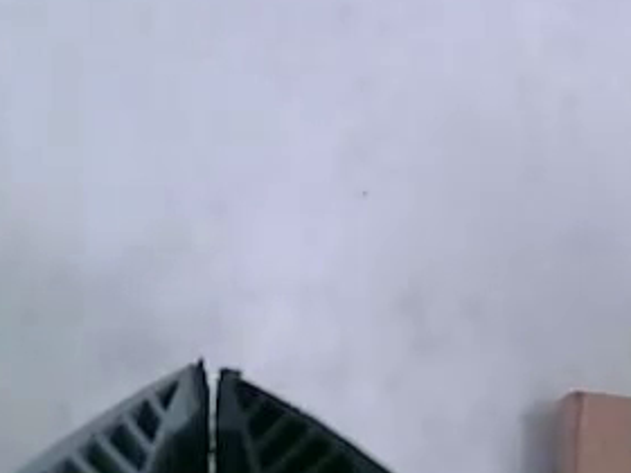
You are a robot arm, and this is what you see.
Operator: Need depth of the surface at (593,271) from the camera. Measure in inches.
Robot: 6.6 inches
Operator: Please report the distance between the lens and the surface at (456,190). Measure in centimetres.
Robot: 16.6 centimetres
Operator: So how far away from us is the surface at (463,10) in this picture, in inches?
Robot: 6.8 inches
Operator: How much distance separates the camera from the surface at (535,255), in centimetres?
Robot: 16.7 centimetres
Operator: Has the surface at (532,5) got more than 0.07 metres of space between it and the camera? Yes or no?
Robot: Yes
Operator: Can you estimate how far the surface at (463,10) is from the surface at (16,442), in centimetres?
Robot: 9.9 centimetres
